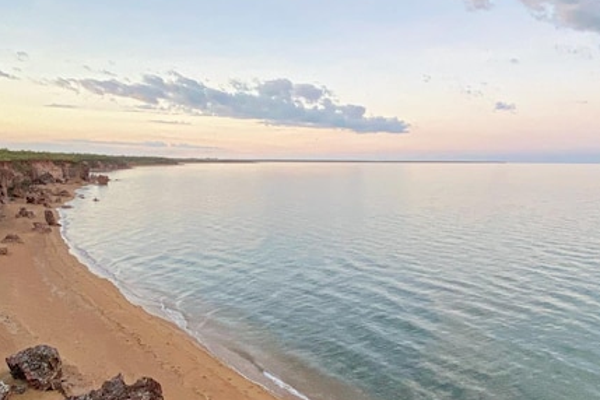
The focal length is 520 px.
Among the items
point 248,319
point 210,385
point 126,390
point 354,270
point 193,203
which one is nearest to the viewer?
point 126,390

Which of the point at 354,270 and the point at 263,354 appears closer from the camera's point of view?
the point at 263,354

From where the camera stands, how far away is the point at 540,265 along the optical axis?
101 ft

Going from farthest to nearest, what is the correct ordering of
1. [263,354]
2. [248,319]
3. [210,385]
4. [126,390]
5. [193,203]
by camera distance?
[193,203]
[248,319]
[263,354]
[210,385]
[126,390]

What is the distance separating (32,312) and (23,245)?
15324 mm

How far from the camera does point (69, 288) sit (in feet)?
79.3

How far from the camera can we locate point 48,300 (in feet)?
71.4

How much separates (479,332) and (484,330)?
277 millimetres

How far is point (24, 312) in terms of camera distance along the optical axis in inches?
762

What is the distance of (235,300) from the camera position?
24905 mm

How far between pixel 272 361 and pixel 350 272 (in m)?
12.6

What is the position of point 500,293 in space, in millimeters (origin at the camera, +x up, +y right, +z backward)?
(-4505, 9393, -24763)

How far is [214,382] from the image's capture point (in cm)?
1541

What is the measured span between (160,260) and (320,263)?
1063 cm

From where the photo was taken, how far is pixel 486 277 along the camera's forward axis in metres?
27.8

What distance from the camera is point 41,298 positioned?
71.5ft

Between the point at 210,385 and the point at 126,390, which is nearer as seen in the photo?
the point at 126,390

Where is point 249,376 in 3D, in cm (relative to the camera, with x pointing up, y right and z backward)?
(-577, -165, -1650)

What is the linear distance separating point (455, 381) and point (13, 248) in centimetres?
2758

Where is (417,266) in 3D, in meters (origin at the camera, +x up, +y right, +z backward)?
(-4.06, 6.88, -30.91)

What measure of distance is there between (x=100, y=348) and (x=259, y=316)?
737cm

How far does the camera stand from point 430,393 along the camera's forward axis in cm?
1498

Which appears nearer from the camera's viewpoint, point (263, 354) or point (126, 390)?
point (126, 390)
